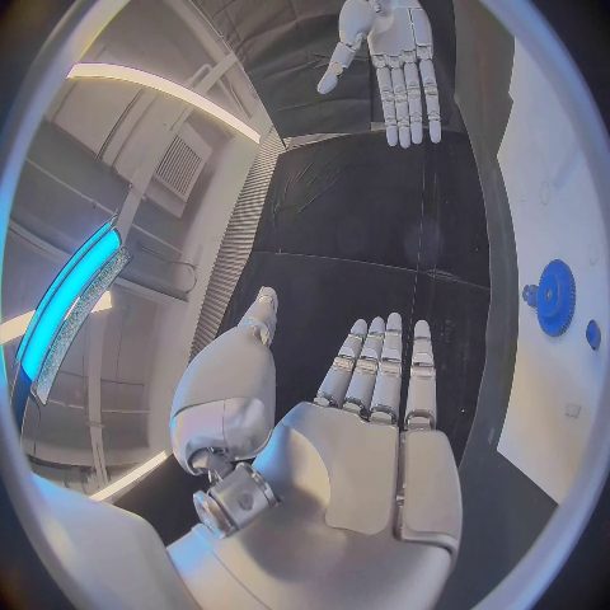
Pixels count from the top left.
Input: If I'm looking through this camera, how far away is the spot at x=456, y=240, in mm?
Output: 613 mm.
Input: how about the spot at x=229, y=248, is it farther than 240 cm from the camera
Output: No.
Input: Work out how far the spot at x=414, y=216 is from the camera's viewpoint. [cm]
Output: 72 cm.
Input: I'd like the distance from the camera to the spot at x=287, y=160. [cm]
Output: 128 cm.
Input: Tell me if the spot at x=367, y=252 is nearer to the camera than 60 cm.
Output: No.
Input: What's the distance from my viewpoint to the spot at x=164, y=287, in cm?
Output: 139 cm.
